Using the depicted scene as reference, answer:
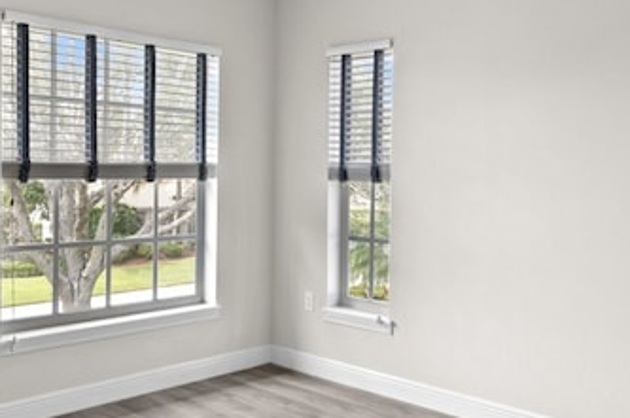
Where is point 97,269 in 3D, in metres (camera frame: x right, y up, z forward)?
(-1.25, -0.35, 4.13)

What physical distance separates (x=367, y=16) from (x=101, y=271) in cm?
219

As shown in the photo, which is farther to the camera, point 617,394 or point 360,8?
point 360,8

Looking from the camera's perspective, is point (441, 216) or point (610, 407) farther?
point (441, 216)

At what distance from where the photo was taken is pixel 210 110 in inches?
181

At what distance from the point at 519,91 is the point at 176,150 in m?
2.03

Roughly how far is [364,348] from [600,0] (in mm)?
2355

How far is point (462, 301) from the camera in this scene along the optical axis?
13.1ft

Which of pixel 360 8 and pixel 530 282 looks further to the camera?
pixel 360 8

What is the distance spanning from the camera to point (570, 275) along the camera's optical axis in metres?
3.58

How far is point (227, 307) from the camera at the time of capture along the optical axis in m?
4.74

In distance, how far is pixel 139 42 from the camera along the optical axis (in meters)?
4.11

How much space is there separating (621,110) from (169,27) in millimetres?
2539

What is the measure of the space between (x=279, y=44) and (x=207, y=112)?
758 millimetres

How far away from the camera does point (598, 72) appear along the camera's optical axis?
11.3 ft

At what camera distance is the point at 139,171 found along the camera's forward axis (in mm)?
4208

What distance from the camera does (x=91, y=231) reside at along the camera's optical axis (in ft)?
13.5

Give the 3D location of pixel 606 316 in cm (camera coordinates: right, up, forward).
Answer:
(136, -50, 347)

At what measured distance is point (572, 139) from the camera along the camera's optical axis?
3555 mm

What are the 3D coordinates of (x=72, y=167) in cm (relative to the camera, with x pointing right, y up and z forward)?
(-131, 23, 387)

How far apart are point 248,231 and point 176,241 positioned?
0.52 metres
